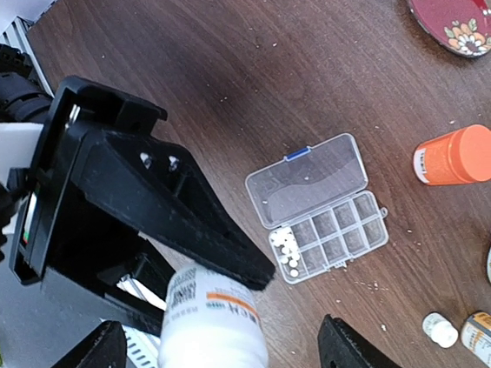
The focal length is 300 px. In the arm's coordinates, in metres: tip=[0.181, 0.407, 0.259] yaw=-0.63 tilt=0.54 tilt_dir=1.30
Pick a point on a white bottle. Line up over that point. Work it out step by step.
White bottle: at (214, 348)
Spot straight below the gripper: (222, 338)
Error right in the image ~ 0.004 m
Error up in the image ~ 0.010 m (measured in the arm's xy plane; from this camera angle, the point appears below the landing spot)
Image right, in the arm's axes = (cos(yaw), sin(yaw)) = (cos(-0.63), sin(-0.63)) = (0.808, -0.589)
Image up, in the arm's axes = (-sin(yaw), cos(yaw)) = (0.589, 0.808)
Move = error right * image right + error up * image up = 0.004 * (0.808, -0.589) + 0.010 * (0.589, 0.808) = (0.009, 0.006) m
New position = tip + move = (0.181, 0.407) + (0.009, 0.006) = (0.190, 0.413) m
Length of the move = sqrt(0.009**2 + 0.006**2) = 0.011 m
Lined up already (within 0.02 m)? 0.011 < 0.02, so yes
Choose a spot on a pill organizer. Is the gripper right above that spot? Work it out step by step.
Pill organizer: at (310, 197)
Spot straight below the gripper: (222, 338)
Error right in the image ~ 0.053 m
Error up in the image ~ 0.052 m
Image right, in the arm's axes = (cos(yaw), sin(yaw)) = (cos(-0.63), sin(-0.63)) = (0.808, -0.589)
Image up, in the arm's axes = (-sin(yaw), cos(yaw)) = (0.589, 0.808)
Move = error right * image right + error up * image up = 0.053 * (0.808, -0.589) + 0.052 * (0.589, 0.808) = (0.073, 0.011) m
New position = tip + move = (0.181, 0.407) + (0.073, 0.011) = (0.254, 0.418) m
Length of the move = sqrt(0.073**2 + 0.011**2) = 0.074 m
Lined up (within 0.02 m)? 0.074 >= 0.02, so no
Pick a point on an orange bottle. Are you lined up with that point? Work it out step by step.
Orange bottle: at (454, 158)
Spot straight below the gripper: (222, 338)
Error right in the image ~ 0.185 m
Error up in the image ~ 0.079 m
Image right, in the arm's axes = (cos(yaw), sin(yaw)) = (cos(-0.63), sin(-0.63)) = (0.808, -0.589)
Image up, in the arm's axes = (-sin(yaw), cos(yaw)) = (0.589, 0.808)
Move = error right * image right + error up * image up = 0.185 * (0.808, -0.589) + 0.079 * (0.589, 0.808) = (0.196, -0.045) m
New position = tip + move = (0.181, 0.407) + (0.196, -0.045) = (0.377, 0.362) m
Length of the move = sqrt(0.196**2 + (-0.045)**2) = 0.201 m
Lined up (within 0.02 m)? 0.201 >= 0.02, so no
